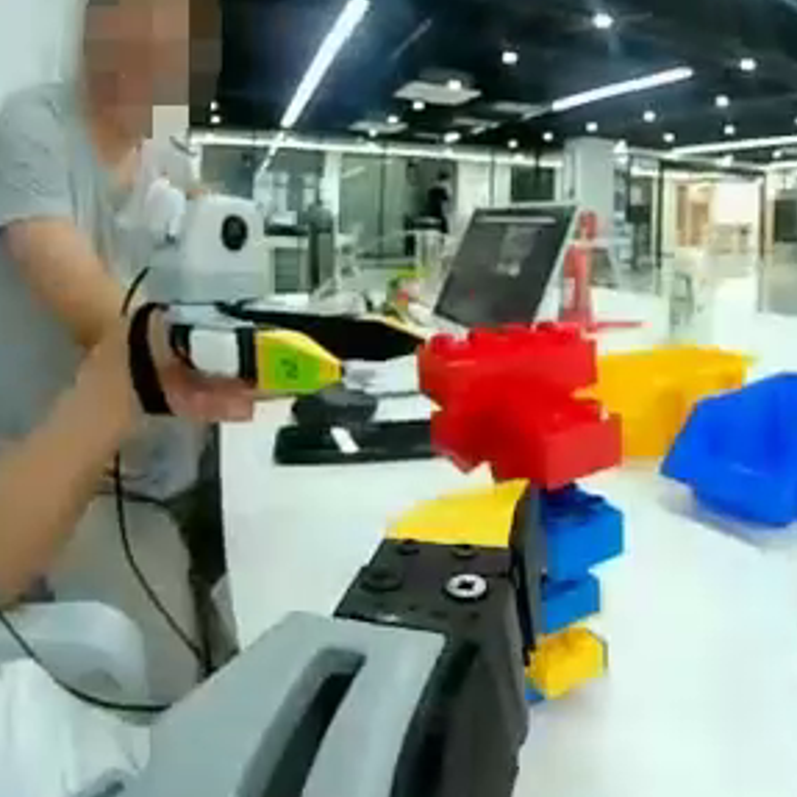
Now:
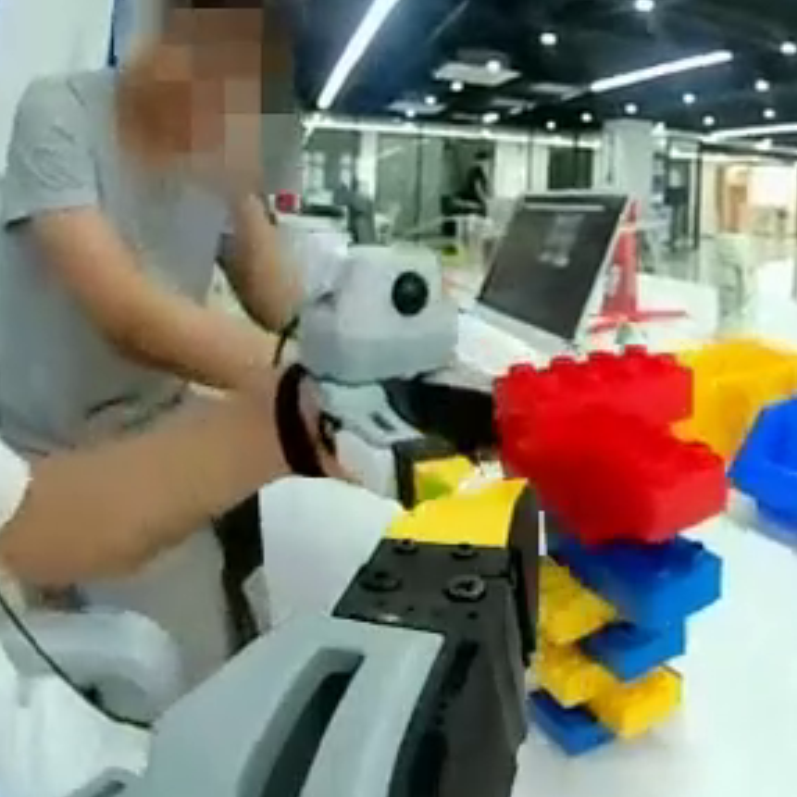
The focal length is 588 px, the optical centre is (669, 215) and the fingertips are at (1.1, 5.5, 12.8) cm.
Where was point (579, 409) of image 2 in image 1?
[492, 370]
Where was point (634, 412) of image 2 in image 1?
[542, 374]
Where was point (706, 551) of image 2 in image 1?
[607, 504]
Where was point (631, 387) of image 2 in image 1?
[540, 355]
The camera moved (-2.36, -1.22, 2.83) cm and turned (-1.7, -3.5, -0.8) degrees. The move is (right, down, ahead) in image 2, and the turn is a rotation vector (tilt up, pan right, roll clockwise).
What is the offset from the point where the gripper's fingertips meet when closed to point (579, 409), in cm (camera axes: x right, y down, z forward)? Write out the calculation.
Same point in image 1: (492, 370)
Lens distortion: small
With the camera's turn undone = (492, 370) rotated by (1.7, 3.5, 0.8) degrees = (530, 347)
Parallax in y = 347 − 409 = -62 px
Pixels from centre = 347 − 215 = 132 px
Depth = (focal length × move down − pixels from centre × move ahead) / parallax = (588 × (-1.22) − 132 × 2.83) / (-62) = (-717.36 − 373.56) / (-62) = -1090.92 / (-62) = 17.6 cm
Right of the camera ≈ -2.8 cm
Down from the camera ≈ 6.1 cm
Offset = (right, down, depth) − fingertips = (-2.8, 6.1, 17.6) − (1.1, 5.5, 12.8) = (-3.9, 0.6, 4.8) cm
Between the fingers? no
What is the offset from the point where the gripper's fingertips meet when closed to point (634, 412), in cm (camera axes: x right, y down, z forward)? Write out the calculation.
Same point in image 1: (542, 374)
Lens distortion: small
With the camera's turn undone = (542, 374) rotated by (1.7, 3.5, 0.8) degrees = (578, 352)
Parallax in y = 352 − 412 = -60 px
Pixels from centre = 352 − 215 = 137 px
Depth = (focal length × move down − pixels from centre × move ahead) / parallax = (588 × (-1.22) − 137 × 2.83) / (-60) = (-717.36 − 387.71) / (-60) = -1105.07 / (-60) = 18.4 cm
Right of the camera ≈ -1.1 cm
Down from the camera ≈ 6.4 cm
Offset = (right, down, depth) − fingertips = (-1.1, 6.4, 18.4) − (1.1, 5.5, 12.8) = (-2.2, 0.9, 5.6) cm
Between the fingers? no
